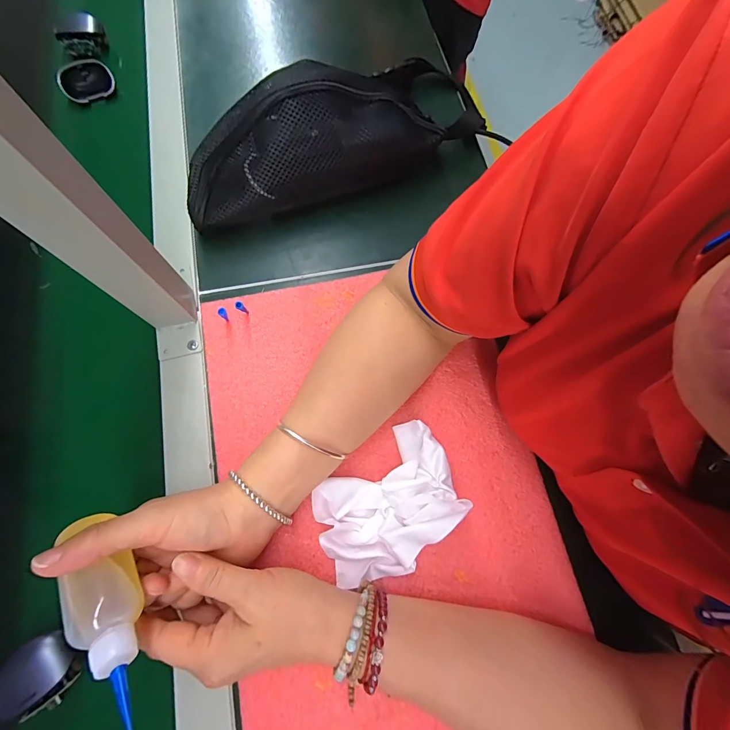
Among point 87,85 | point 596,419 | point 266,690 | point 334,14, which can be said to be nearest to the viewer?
point 596,419

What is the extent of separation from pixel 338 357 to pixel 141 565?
0.644 ft

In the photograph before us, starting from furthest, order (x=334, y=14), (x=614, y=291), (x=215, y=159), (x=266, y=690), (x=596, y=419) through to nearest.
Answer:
1. (x=334, y=14)
2. (x=215, y=159)
3. (x=266, y=690)
4. (x=596, y=419)
5. (x=614, y=291)

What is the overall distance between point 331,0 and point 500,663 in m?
0.766

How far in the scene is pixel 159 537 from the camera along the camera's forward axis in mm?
211

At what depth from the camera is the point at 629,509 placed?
0.679ft

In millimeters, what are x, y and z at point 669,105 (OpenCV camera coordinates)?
(96, -82, 109)

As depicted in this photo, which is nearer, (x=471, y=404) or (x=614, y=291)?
(x=614, y=291)

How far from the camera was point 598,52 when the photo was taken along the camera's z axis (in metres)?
1.599

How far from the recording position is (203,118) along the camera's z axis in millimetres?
415

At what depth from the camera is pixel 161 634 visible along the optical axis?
20.7cm

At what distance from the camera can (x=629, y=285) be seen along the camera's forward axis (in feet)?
0.483

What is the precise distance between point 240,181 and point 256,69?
0.221 meters

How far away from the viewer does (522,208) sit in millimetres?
168

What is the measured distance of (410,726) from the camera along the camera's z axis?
245 millimetres

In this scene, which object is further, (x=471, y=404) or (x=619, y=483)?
(x=471, y=404)

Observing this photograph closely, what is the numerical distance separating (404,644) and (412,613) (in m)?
0.020

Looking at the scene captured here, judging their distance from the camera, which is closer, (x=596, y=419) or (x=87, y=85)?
(x=596, y=419)

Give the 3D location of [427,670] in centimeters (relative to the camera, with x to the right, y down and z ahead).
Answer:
(3.8, 18.5, 20.9)

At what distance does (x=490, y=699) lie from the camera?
0.203 m

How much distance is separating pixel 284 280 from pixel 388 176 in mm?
162

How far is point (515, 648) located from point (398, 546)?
9.4 cm

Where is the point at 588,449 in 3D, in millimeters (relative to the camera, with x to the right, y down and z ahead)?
(143, 54, 222)
